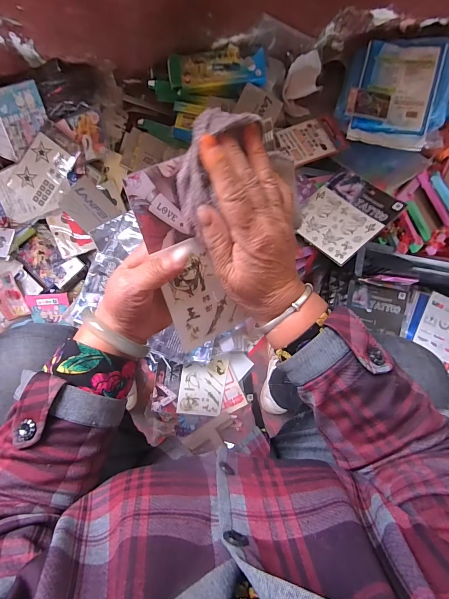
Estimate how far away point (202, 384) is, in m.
0.794
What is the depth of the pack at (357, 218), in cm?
66.7
